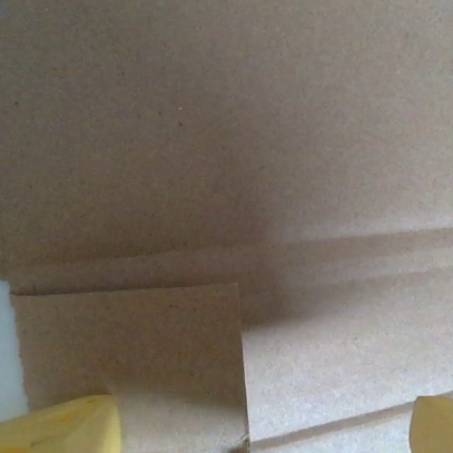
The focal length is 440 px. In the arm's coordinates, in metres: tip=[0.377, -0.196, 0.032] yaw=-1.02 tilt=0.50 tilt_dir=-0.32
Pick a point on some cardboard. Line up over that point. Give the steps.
Cardboard: at (160, 348)
Spot straight below the gripper: (247, 396)
Offset right in the image ≈ -0.019 m
Offset up in the image ≈ 0.013 m
Image right, in the arm's axes = (cos(yaw), sin(yaw)) = (cos(-1.02), sin(-1.02)) = (0.523, -0.852)
Image up, in the arm's axes = (-sin(yaw), cos(yaw)) = (0.852, 0.523)
Move = offset right × image right + offset up × image up = -0.019 × (0.523, -0.852) + 0.013 × (0.852, 0.523) = (0.001, 0.023) m
Goal = tip + move = (0.377, -0.196) + (0.001, 0.023) = (0.378, -0.173) m
Length of the move = √(0.001² + 0.023²) = 0.023 m
Lined up before moving (within 0.02 m)? 0.023 ≥ 0.02, so no
